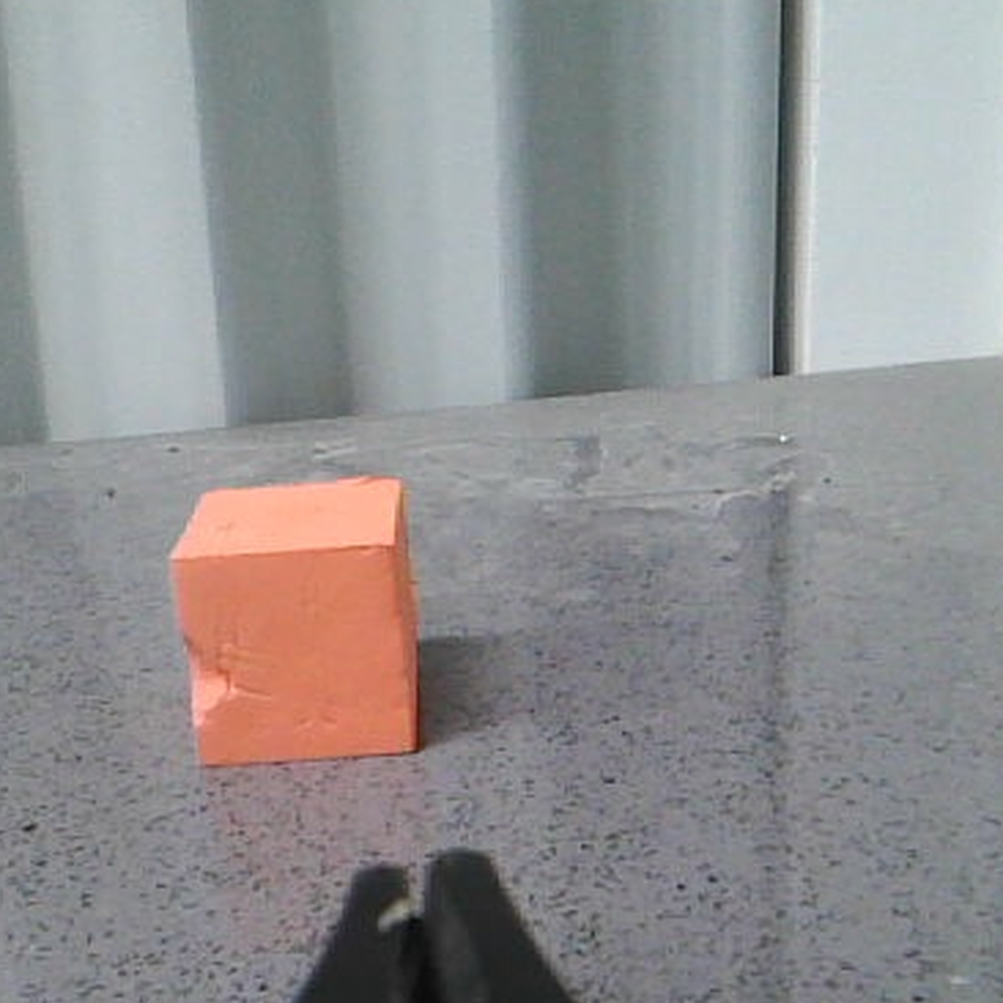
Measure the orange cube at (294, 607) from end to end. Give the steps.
Real size ≈ 8.0 cm
Edge pixels: (284, 487), (308, 757)
Size in the image = √((308 − 284)² + (757 − 487)²) = 271 px
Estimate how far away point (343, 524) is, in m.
0.362
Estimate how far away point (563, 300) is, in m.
0.723
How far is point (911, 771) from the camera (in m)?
0.340
